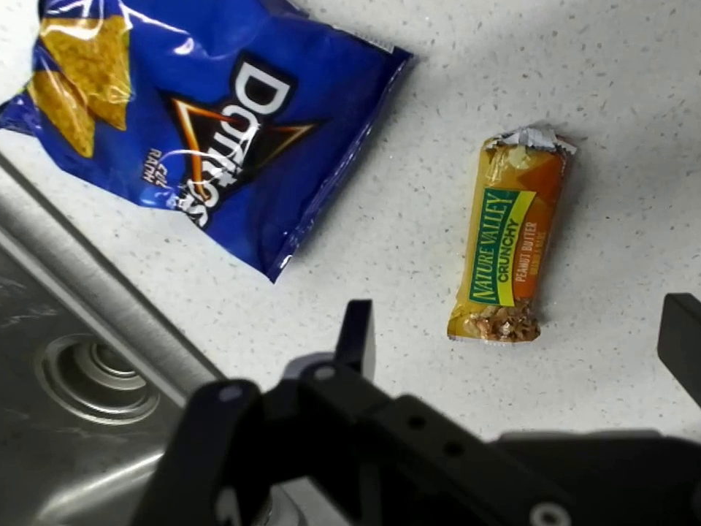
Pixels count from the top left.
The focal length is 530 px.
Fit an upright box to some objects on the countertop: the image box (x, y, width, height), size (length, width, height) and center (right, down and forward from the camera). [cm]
1. granola bar: [448, 128, 127, 215]; [12.3, 4.9, 2.7]; [8.2, -1.1, 27.5] cm

